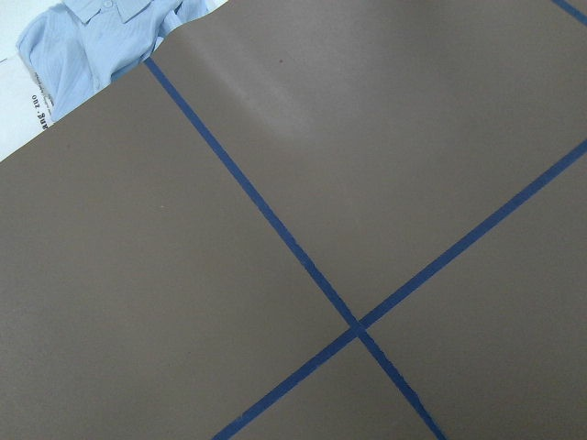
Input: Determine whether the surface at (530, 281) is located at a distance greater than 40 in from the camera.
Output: no
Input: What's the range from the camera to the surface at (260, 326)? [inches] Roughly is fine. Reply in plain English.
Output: It's 16 in away.
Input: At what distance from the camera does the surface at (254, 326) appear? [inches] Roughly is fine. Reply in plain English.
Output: About 16 in from the camera.
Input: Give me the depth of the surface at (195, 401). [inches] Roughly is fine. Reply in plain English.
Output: The camera is 16 in from the surface at (195, 401).
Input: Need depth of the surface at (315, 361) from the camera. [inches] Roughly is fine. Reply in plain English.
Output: Looks like 16 in.
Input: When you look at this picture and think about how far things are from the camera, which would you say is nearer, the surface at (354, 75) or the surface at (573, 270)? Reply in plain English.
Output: The surface at (573, 270) is closer.
